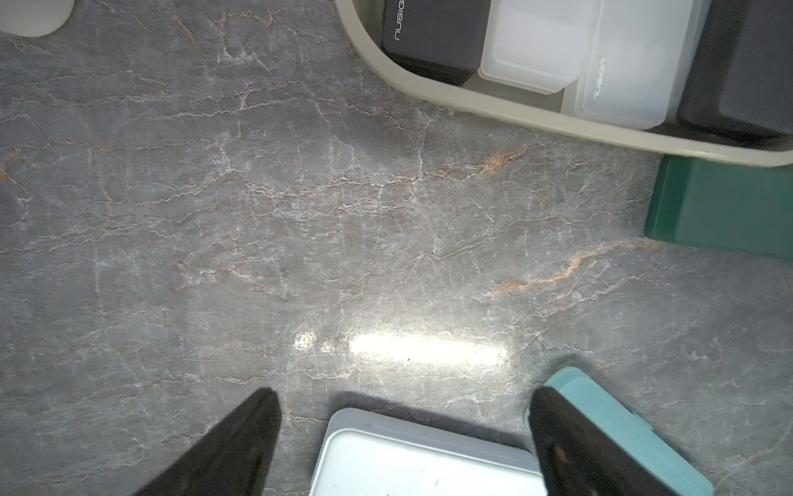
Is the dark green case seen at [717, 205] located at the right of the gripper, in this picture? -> yes
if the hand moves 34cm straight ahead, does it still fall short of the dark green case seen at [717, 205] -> no
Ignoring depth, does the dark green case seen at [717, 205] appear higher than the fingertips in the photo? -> yes
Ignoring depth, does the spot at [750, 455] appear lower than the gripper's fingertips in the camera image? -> yes
